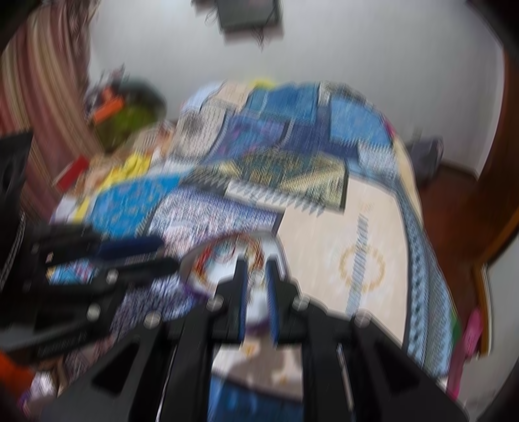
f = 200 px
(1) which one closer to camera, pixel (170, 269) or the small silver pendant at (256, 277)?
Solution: Pixel (170, 269)
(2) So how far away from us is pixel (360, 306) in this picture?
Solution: Approx. 0.16 m
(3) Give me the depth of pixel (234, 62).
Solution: Approx. 1.13 m
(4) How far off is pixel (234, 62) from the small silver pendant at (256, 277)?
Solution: Approx. 1.50 m
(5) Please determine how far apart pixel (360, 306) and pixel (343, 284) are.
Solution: Approx. 0.03 m
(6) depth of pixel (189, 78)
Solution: Approx. 1.29 m
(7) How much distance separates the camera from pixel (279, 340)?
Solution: Approx. 0.07 m
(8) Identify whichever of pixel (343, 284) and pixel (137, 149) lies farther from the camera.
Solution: Pixel (137, 149)
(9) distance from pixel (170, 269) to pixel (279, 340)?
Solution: Approx. 0.08 m
